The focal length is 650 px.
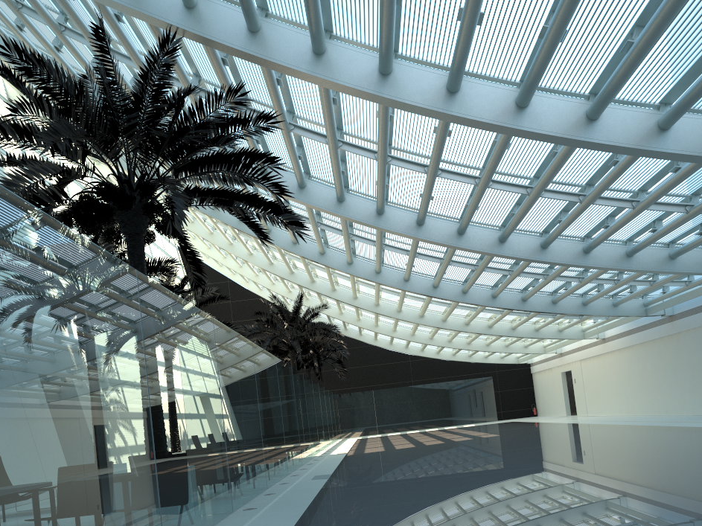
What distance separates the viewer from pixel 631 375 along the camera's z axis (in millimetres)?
24191

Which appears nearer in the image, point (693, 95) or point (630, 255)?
point (693, 95)

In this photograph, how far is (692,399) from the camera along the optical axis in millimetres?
19587

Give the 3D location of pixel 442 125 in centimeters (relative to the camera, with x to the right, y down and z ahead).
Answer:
(138, -203, 1039)

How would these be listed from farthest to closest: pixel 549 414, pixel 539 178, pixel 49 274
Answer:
pixel 549 414 → pixel 539 178 → pixel 49 274

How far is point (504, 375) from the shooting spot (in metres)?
38.8

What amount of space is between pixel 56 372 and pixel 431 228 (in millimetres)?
11846

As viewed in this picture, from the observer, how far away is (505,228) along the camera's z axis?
1441 centimetres

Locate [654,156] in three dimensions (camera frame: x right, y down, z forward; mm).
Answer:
(4139, -1413, 9288)

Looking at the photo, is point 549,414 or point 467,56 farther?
point 549,414

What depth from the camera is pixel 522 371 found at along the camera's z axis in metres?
38.8

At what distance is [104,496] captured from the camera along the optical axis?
14.7ft

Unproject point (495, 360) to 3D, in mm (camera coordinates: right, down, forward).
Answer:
(8655, 5783, 38492)

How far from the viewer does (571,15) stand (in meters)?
7.40

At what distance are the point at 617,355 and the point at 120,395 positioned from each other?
24.0 m

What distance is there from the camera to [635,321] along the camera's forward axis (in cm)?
2353

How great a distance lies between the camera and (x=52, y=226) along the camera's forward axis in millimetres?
4510

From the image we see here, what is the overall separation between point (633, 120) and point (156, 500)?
7.75m

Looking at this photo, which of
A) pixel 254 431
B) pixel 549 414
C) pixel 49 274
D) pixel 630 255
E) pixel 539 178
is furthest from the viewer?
pixel 549 414

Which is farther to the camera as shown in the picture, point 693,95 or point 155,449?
point 693,95

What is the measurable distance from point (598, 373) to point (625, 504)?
23.3 meters

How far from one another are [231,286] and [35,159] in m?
31.3

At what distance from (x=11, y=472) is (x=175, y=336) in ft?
11.6
